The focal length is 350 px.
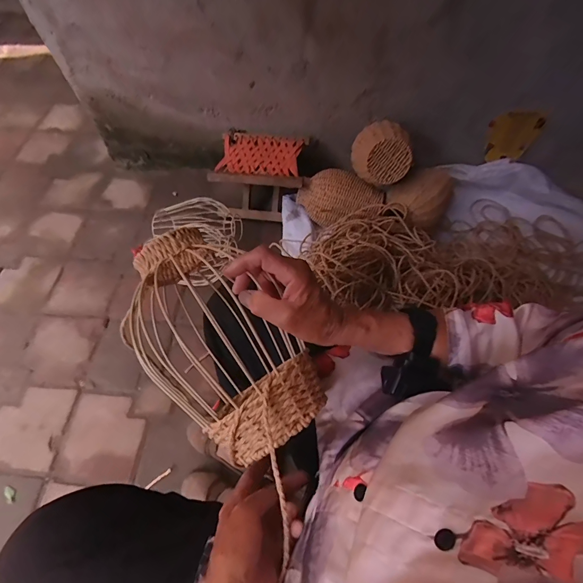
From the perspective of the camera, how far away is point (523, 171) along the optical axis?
116.5 centimetres

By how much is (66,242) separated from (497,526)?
53.03 inches

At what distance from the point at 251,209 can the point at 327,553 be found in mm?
1062

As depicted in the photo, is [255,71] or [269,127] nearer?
[255,71]

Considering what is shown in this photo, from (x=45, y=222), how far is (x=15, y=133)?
0.60 metres

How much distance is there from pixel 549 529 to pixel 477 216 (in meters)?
1.34

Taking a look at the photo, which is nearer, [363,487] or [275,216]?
[363,487]

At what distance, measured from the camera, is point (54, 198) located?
4.217ft

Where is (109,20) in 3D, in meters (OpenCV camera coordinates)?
(-0.482, -0.714, 0.915)

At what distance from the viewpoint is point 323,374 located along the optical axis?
0.43 metres

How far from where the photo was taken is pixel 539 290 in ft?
3.42

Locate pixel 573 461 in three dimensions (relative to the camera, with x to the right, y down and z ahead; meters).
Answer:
(0.152, 0.092, 0.187)

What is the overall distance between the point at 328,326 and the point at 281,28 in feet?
2.95

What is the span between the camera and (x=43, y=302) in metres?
1.05

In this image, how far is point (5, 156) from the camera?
1.41 metres

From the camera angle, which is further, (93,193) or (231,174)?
(93,193)

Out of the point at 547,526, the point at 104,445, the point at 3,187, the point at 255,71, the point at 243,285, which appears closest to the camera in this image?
the point at 547,526

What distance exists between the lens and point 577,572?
0.482 ft

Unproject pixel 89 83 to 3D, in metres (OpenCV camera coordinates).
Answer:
(-0.623, -0.642, 1.068)

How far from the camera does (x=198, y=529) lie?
39.8 cm

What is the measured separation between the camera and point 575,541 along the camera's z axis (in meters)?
0.16

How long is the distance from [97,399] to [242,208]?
2.446ft

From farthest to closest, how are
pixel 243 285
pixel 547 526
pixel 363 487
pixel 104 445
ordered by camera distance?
pixel 104 445 → pixel 243 285 → pixel 363 487 → pixel 547 526
